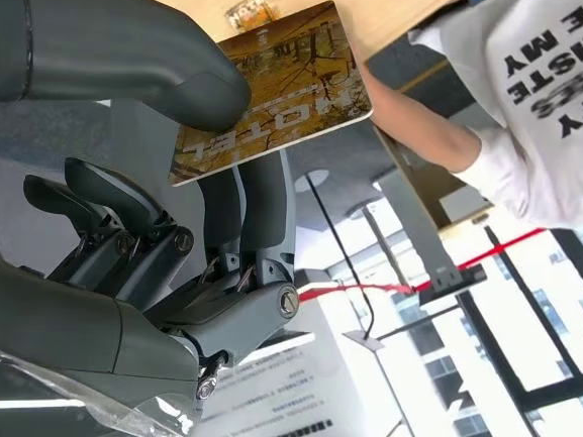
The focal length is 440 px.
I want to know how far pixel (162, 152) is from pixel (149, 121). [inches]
approx. 4.2 inches
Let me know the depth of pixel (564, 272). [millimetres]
approx. 4872 millimetres
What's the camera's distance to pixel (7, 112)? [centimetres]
approx. 138.6 centimetres
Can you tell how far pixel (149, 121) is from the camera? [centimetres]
approx. 124.0 centimetres
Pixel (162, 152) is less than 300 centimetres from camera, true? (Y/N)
Y
